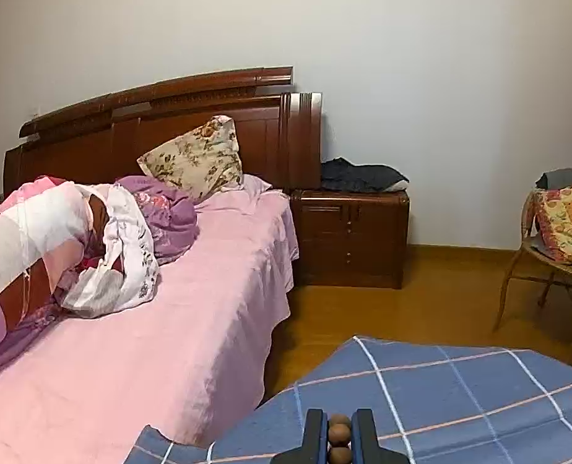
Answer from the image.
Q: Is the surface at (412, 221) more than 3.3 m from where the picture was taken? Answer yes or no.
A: No
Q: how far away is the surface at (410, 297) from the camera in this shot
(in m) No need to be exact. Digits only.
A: 1.7
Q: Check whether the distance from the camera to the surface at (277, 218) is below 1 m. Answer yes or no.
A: No
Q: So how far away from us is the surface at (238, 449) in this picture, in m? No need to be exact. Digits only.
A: 0.3
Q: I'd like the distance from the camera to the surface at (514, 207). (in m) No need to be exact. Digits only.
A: 2.0
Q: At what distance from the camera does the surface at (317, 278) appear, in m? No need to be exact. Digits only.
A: 1.8
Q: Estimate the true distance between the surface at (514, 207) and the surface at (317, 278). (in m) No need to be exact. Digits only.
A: 1.3
